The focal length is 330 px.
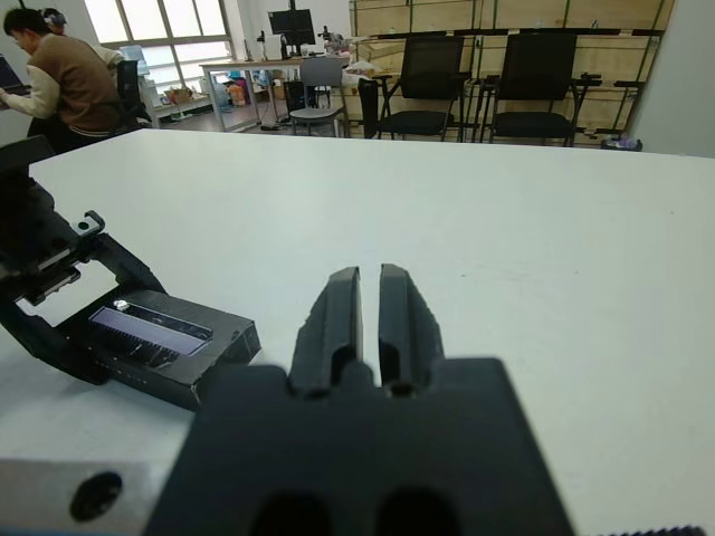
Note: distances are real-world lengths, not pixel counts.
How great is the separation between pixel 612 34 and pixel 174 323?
2.81 metres

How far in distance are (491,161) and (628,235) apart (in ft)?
0.68

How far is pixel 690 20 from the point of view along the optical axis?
1.65 m

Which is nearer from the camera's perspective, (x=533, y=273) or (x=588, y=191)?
(x=533, y=273)

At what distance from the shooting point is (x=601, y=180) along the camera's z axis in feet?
1.17

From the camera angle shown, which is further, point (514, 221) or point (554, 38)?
point (554, 38)

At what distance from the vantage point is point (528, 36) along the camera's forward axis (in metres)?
1.94

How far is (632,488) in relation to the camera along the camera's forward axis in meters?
0.13

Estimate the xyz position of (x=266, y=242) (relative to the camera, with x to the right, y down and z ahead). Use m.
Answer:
(-0.090, -0.039, 0.291)

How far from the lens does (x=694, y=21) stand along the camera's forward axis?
64.35 inches

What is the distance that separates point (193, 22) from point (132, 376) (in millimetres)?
4680

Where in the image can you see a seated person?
(67, 83)

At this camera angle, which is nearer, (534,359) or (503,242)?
(534,359)

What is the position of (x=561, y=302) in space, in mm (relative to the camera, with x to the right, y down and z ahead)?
(122, 10, 211)

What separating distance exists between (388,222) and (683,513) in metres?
0.26

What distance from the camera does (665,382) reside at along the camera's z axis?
0.16 m

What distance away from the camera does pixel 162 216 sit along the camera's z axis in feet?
1.14

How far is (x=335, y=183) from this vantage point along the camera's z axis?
393 millimetres
